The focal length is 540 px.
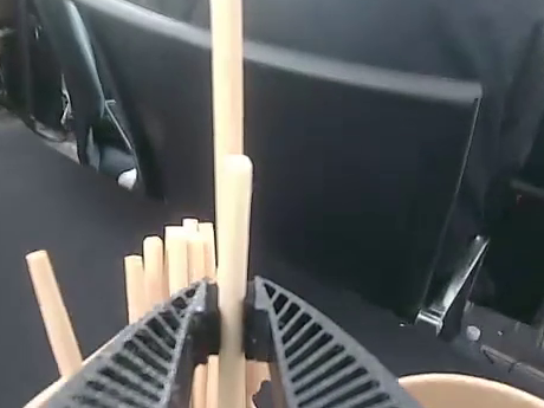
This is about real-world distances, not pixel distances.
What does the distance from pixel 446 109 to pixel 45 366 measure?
11.68 inches

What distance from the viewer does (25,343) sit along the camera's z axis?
13.45 inches

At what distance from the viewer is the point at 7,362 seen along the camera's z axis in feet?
1.077

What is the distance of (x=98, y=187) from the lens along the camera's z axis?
0.505 m

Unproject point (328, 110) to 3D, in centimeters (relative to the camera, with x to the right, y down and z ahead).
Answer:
(3.8, -6.4, 36.7)

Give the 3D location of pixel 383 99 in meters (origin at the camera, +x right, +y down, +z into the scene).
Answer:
(0.072, -0.067, 0.349)

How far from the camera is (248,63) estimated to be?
0.365m

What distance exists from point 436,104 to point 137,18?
22.4 centimetres

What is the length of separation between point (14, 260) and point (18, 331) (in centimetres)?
7.3

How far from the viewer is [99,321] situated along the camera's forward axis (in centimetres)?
36.2

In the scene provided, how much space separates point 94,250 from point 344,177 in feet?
0.669

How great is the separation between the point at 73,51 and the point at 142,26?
331mm

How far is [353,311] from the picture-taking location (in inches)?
16.33

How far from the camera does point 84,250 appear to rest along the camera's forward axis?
42.3 cm

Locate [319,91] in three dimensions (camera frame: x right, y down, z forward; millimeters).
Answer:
(32, -75, 359)

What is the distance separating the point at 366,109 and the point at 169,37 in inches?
5.91

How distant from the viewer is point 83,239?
435 mm

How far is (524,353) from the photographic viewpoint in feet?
4.121
